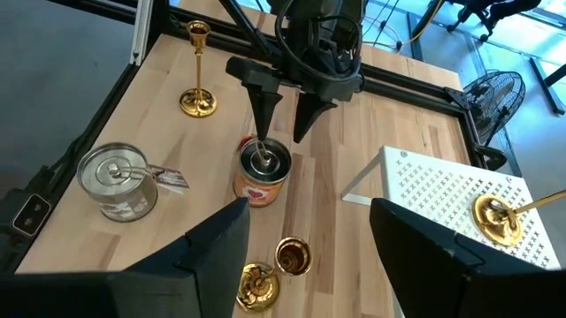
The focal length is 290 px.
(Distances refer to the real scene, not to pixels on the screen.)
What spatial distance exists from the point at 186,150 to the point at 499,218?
460 millimetres

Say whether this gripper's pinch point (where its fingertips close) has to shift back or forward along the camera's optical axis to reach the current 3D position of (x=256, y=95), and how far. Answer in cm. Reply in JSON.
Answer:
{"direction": "forward", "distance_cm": 24.9}

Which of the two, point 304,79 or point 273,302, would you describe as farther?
point 273,302

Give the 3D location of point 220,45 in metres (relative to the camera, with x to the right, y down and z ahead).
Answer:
(-0.148, -0.247, 0.621)

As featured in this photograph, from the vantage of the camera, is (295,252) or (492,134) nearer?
(295,252)

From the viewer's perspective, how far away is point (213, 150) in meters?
0.492

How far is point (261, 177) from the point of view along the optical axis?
1.278ft

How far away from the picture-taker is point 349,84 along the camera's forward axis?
327mm

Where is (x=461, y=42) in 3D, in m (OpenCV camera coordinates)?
(1.684, -1.132, 2.764)

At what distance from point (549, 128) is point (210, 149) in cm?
302.1

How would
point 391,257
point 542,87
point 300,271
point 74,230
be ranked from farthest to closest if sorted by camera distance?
point 542,87, point 74,230, point 300,271, point 391,257

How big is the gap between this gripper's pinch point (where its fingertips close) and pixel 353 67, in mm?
256

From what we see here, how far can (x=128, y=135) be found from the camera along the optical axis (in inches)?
18.34

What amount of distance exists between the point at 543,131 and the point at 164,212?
3022 millimetres

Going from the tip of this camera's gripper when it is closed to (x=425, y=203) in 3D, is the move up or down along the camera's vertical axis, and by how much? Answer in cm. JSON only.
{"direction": "down", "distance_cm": 3.7}

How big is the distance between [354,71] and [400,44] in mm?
2444

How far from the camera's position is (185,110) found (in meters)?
0.514

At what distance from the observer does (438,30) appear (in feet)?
9.087

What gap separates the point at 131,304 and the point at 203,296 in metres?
0.027

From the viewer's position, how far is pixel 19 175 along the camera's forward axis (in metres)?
1.150

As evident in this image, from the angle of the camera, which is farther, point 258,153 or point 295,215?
point 295,215

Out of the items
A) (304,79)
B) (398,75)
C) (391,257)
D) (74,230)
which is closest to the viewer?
(391,257)

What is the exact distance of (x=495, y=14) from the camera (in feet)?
8.945

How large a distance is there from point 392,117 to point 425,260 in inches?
24.60

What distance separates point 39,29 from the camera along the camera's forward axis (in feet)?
5.106

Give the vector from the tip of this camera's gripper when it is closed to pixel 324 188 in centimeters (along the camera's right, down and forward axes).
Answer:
(5.3, 3.5, 40.0)

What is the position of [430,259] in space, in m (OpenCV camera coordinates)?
(0.035, 0.025, 0.070)
